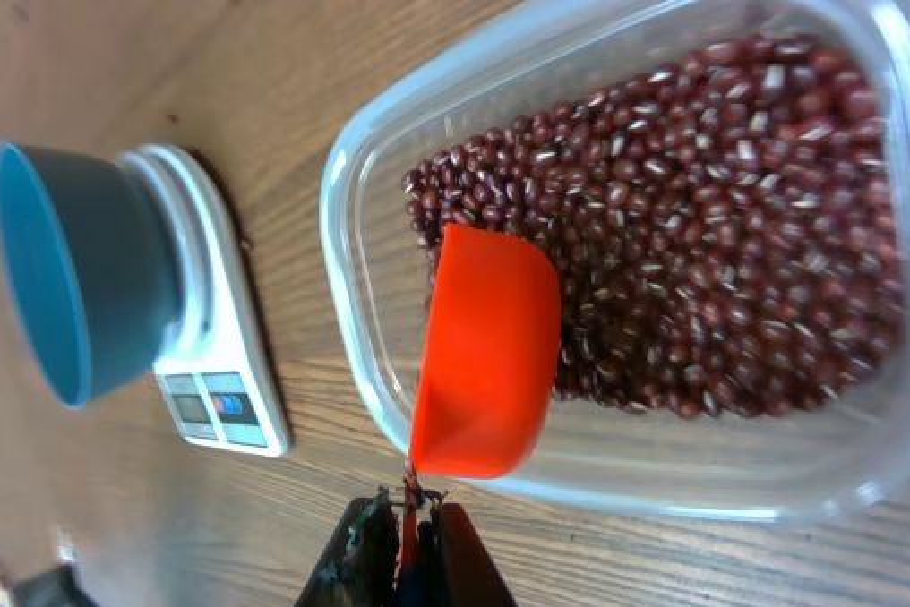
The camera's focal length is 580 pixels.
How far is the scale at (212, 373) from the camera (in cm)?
39.6
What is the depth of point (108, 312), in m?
0.31
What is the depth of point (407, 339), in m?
0.20
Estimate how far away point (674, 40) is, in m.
0.13
